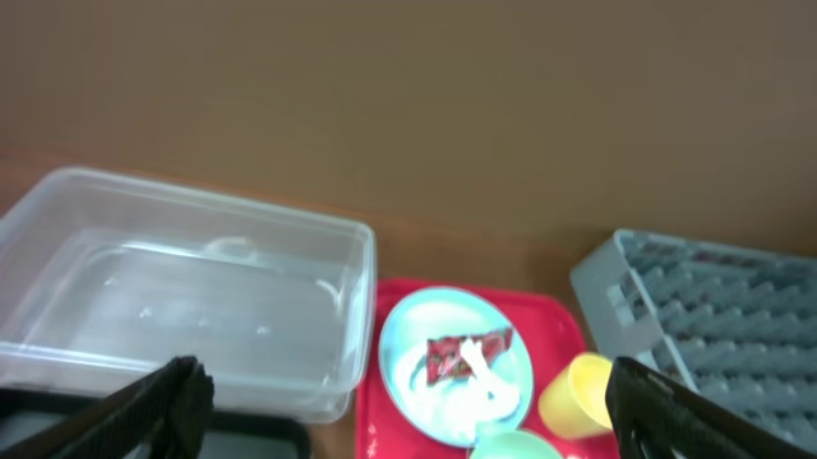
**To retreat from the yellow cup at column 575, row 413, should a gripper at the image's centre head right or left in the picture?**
left

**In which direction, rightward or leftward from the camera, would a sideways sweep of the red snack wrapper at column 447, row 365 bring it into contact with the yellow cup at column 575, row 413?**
rightward

